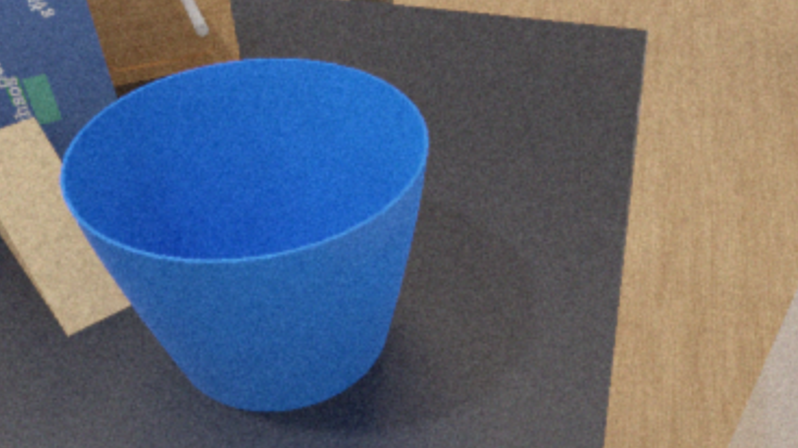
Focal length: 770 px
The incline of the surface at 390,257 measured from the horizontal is 79°.
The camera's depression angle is 39°.
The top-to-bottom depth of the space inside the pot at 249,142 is 4 inches.
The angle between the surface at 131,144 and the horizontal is 81°.
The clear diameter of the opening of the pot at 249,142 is 6 inches.
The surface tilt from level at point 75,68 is 90°.
